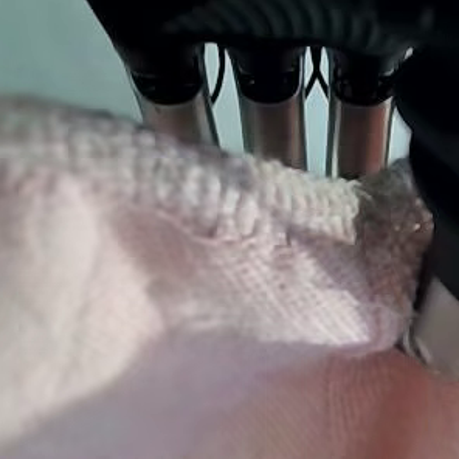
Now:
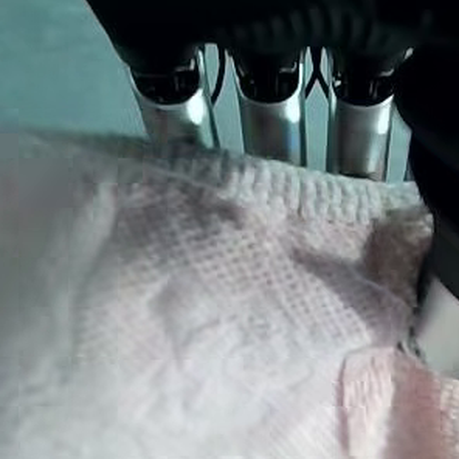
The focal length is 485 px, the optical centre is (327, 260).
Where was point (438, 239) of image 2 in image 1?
on the gripper
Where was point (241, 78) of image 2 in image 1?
on the gripper
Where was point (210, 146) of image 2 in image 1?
on the gripper
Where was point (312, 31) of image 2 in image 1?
on the gripper
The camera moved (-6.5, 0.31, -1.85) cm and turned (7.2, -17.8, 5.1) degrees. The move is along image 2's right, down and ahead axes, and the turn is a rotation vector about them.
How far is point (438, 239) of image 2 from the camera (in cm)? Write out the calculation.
Same point in image 1: it moves with the camera, so can't triangulate
Depth ≈ 8.8 cm
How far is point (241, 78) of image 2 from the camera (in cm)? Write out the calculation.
Same point in image 1: it moves with the camera, so can't triangulate
Depth ≈ 13.2 cm
